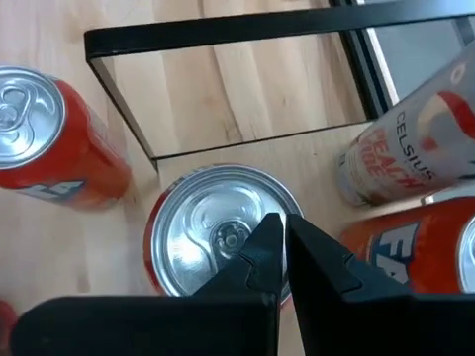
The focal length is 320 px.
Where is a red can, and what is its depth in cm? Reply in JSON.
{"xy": [29, 141], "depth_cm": 15.4}
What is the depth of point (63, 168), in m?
0.167
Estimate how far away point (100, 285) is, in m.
0.252
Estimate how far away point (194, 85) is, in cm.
30.4
